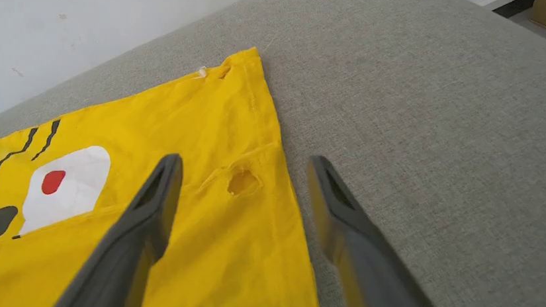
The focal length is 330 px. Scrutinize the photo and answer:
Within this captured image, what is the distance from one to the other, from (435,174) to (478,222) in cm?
3.3

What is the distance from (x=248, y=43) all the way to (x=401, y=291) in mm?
299

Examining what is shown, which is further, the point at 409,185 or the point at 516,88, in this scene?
the point at 516,88

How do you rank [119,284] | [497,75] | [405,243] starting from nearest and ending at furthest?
[119,284] < [405,243] < [497,75]

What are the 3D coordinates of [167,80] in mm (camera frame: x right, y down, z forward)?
(-107, -74, 318)

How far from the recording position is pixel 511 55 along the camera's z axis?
0.253m

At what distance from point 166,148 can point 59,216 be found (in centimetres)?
9.3

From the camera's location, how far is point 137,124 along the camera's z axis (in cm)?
27.7

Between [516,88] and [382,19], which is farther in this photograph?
[382,19]

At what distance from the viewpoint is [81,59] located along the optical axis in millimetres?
524

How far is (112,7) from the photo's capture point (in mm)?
481

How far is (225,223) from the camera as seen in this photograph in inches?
7.69

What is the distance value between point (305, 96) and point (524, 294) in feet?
0.568

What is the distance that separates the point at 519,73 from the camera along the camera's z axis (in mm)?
240

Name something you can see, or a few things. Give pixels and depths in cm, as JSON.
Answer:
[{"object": "garment", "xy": [195, 150], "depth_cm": 24.3}]

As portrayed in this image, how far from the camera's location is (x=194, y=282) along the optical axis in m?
0.181

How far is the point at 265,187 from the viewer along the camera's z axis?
0.672 feet

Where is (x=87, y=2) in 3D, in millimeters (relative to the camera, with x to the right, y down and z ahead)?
(-290, -234, 462)
